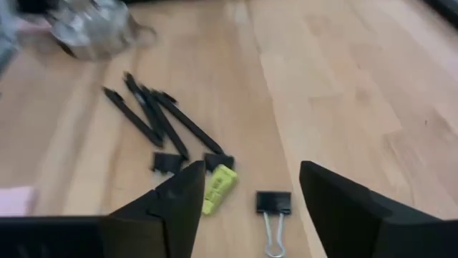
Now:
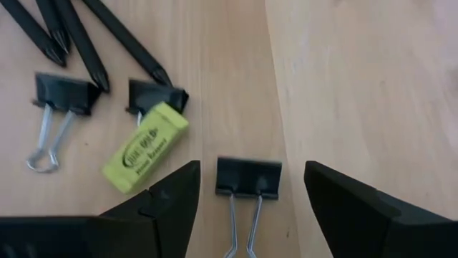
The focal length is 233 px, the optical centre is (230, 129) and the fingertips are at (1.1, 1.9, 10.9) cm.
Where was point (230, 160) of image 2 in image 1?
[261, 192]
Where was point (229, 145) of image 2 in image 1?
[260, 185]
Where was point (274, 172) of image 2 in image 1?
[286, 197]
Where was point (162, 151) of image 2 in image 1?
[224, 189]
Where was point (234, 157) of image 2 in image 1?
[264, 190]
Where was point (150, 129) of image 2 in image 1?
[217, 178]
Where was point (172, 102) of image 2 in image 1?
[226, 164]
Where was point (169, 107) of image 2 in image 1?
[225, 166]
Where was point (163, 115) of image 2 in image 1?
[224, 170]
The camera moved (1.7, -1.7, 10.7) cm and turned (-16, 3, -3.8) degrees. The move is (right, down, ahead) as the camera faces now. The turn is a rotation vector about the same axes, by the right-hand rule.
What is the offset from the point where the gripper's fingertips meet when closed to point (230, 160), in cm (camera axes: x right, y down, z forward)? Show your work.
Match in image 1: (261, 192)
Lens distortion: small
Corrected for the turn = (261, 192) rotated by (16, -3, 3.8) degrees = (246, 127)
Parallax in y = 127 − 160 = -33 px
Pixels from centre = 127 − 129 = -2 px
Depth = (focal length × move down − pixels from centre × move ahead) ÷ parallax = (233 × (-1.7) − (-2) × 10.7) ÷ (-33) = (-396.1 − (-21.4)) ÷ (-33) = -374.7 ÷ (-33) = 11.4 cm
Right of the camera = (x − centre x) × depth ÷ focal length = (230 − 230) × 11.4 ÷ 233 = 0.0 cm
Down from the camera = (y − centre y) × depth ÷ focal length = (160 − 129) × 11.4 ÷ 233 = 1.5 cm
Offset = (right, down, depth) − fingertips = (0.0, 1.5, 11.4) − (1.1, 1.9, 10.9) = (-1.1, -0.4, 0.5) cm
Would the fingertips close on that exact spot? maybe
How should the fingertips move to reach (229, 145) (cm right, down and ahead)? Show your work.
Match in image 1: (260, 185)
Lens distortion: small
Corrected for the turn = (260, 185) rotated by (16, -3, 3.8) degrees = (245, 120)
Parallax in y = 120 − 145 = -25 px
Pixels from centre = 120 − 129 = -9 px
Depth = (focal length × move down − pixels from centre × move ahead) ÷ parallax = (233 × (-1.7) − (-9) × 10.7) ÷ (-25) = (-396.1 − (-96.3)) ÷ (-25) = -299.8 ÷ (-25) = 12.0 cm
Right of the camera = (x − centre x) × depth ÷ focal length = (229 − 230) × 12.0 ÷ 233 = -0.1 cm
Down from the camera = (y − centre y) × depth ÷ focal length = (145 − 129) × 12.0 ÷ 233 = 0.8 cm
Offset = (right, down, depth) − fingertips = (-0.1, 0.8, 12.0) − (1.1, 1.9, 10.9) = (-1.2, -1.1, 1.1) cm
Would the fingertips close on that exact spot? maybe
